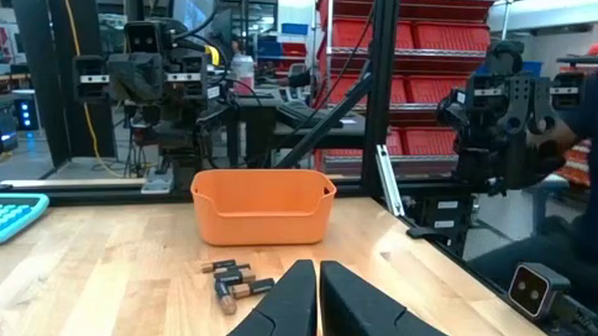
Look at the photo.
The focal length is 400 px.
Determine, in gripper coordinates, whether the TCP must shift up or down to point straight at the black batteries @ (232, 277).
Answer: Down.
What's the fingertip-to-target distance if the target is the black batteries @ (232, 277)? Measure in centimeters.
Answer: Roughly 36.5 cm.
